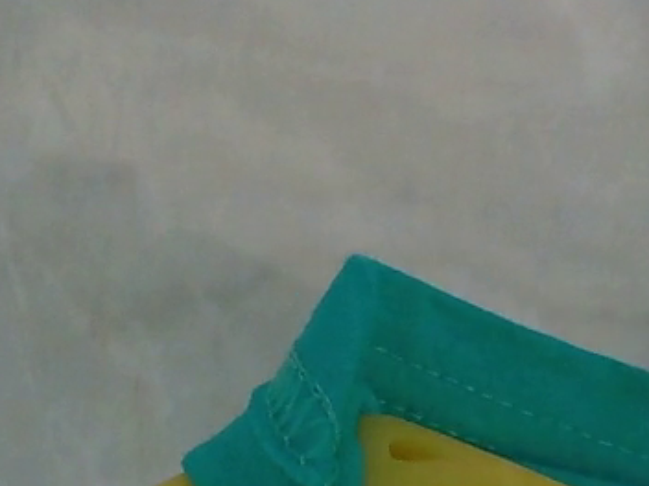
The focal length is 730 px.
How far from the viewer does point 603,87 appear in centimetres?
19.0

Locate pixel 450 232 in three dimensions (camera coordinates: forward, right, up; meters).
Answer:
(0.176, 0.031, 0.003)

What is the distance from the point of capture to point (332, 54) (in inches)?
6.46

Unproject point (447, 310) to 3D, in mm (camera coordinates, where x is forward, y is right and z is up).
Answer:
(175, 30, -16)

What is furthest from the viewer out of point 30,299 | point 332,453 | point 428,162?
point 428,162

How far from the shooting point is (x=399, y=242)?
0.563 ft

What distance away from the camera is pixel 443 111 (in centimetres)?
17.4

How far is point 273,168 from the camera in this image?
0.528ft

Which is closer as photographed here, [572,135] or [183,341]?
[183,341]

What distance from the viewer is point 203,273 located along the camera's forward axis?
15.7 centimetres

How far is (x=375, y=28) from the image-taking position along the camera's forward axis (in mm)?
167

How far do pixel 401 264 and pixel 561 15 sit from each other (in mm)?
80

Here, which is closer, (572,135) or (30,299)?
(30,299)

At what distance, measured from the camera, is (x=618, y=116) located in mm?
192

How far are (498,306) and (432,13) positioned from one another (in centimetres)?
7.4

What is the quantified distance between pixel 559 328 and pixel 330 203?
7.1 cm

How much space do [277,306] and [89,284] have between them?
4.0 cm

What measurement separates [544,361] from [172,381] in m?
0.09

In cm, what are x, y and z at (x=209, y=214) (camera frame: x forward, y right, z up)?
(15.7, -2.5, 0.6)

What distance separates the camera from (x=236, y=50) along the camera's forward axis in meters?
0.16

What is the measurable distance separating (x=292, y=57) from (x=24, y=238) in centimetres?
6.8

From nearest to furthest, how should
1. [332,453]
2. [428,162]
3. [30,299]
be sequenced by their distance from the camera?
[332,453], [30,299], [428,162]

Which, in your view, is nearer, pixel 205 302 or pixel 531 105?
pixel 205 302
